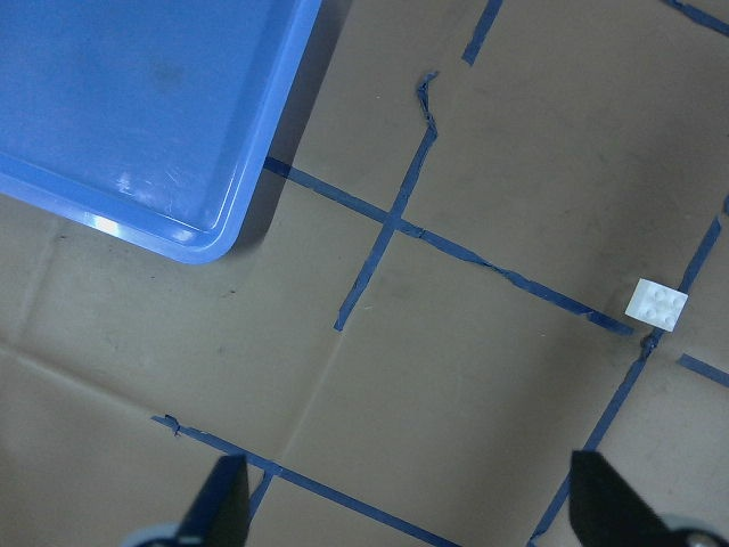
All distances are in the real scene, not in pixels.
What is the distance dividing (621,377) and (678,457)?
0.293 feet

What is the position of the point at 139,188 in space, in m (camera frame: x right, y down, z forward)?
(-0.187, -0.066, 0.425)

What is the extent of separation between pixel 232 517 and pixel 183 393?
0.35 m

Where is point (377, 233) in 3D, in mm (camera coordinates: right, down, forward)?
(5, -30, 427)

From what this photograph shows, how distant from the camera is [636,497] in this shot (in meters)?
0.12

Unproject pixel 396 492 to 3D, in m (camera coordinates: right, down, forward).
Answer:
(0.022, 0.195, 0.461)

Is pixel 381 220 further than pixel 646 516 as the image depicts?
Yes

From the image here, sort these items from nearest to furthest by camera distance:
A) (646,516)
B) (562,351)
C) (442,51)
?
(646,516), (442,51), (562,351)

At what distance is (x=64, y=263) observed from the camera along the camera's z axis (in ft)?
1.44

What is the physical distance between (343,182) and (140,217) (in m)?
0.16

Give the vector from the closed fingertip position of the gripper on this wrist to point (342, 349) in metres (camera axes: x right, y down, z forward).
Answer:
(-0.035, 0.007, 0.283)

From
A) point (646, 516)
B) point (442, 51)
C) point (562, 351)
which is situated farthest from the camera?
point (562, 351)

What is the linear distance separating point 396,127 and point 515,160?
9.7 centimetres

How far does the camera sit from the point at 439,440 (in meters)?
0.45

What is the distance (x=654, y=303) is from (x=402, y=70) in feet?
0.88

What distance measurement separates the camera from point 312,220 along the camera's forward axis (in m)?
0.43

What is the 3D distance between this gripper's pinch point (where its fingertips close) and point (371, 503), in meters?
0.34

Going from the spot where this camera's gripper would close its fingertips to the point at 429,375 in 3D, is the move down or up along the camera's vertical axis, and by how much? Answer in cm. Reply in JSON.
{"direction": "down", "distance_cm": 2.9}

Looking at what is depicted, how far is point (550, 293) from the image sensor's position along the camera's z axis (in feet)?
1.41

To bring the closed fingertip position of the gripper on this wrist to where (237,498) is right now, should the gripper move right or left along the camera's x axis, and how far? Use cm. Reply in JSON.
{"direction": "left", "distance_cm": 4.5}

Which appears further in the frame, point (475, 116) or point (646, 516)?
point (475, 116)

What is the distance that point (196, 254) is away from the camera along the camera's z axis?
402mm

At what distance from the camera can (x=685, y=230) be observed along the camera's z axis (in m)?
0.42

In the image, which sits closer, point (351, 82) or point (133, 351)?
point (351, 82)

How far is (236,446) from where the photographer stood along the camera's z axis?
458mm

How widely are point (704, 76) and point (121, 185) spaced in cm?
46.6

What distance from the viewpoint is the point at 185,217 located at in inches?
16.86
